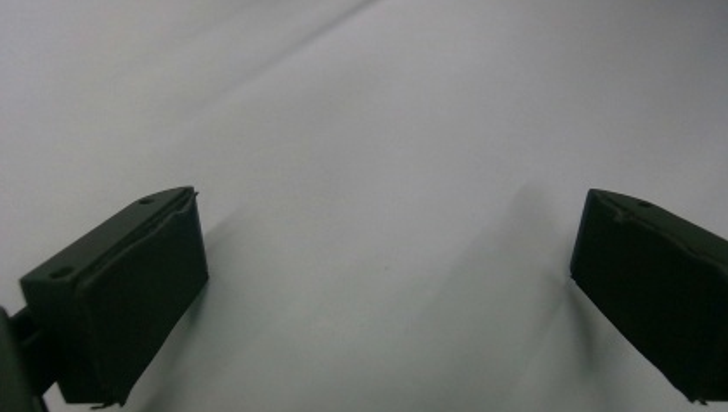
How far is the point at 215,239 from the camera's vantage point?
101 millimetres

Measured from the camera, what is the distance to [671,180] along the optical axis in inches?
4.63

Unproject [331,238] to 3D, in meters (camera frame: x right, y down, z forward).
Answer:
(-0.009, 0.009, 0.103)

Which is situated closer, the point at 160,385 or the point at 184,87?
the point at 160,385

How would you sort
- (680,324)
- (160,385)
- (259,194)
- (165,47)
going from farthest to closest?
(165,47) → (259,194) → (160,385) → (680,324)

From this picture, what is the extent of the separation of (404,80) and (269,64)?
0.046 m

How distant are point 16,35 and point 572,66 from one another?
0.192 m

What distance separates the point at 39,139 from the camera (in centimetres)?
11.0

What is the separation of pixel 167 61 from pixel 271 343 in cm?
9.8

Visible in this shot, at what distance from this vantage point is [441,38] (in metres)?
0.136

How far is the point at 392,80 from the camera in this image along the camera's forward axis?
0.416 ft

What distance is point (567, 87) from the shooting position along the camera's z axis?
0.131 meters

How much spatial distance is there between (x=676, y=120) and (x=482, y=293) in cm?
9.7

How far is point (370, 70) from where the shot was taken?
12.8 centimetres

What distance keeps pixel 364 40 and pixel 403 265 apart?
8.2 cm

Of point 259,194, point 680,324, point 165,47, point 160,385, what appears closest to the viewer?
point 680,324

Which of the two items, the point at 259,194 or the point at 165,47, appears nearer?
the point at 259,194

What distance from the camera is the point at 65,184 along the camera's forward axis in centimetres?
10.5

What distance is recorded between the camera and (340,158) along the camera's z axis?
0.113 metres

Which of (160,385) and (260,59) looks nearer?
(160,385)

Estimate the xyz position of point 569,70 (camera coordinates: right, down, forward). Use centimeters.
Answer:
(7.4, -4.9, 13.4)

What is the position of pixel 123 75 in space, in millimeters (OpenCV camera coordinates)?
(-78, -42, 121)

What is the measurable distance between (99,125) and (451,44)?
119mm
